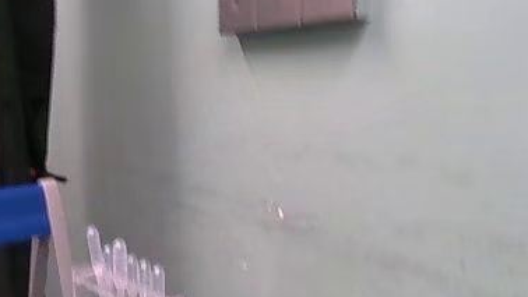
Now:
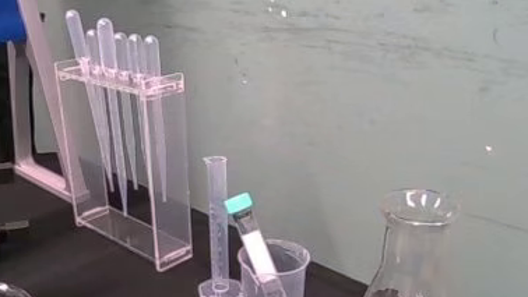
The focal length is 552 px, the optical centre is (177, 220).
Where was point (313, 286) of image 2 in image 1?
out of view
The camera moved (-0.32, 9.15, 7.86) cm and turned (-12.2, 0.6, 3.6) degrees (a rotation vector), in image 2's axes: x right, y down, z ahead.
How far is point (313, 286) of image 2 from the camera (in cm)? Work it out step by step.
Same point in image 1: out of view, so can't triangulate
Depth ≈ 51.5 cm
